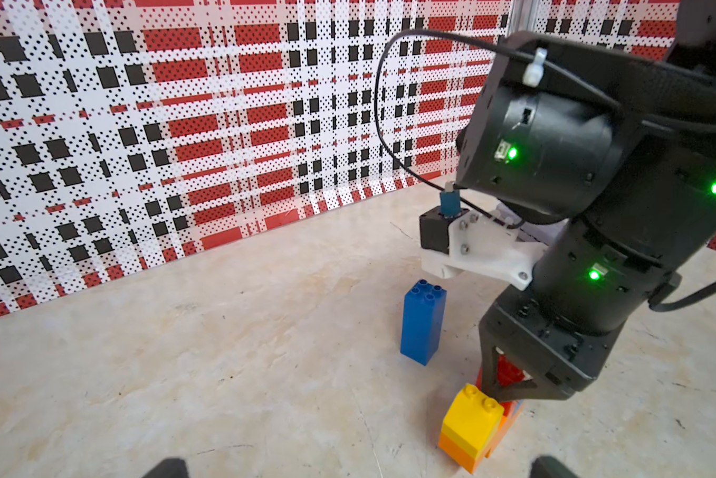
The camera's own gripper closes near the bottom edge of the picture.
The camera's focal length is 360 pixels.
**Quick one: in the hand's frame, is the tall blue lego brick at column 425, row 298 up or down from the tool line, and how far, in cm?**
Down 8.7 centimeters.

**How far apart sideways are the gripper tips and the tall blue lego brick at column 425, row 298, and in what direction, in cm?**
Right 6.8 centimeters.

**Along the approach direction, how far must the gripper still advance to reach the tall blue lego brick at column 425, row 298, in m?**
0.234 meters.

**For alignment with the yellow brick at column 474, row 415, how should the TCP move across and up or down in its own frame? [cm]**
Right 9.0 centimeters, down 12.2 centimeters.

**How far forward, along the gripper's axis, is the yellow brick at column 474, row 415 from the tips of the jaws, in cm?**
13.2 centimeters.

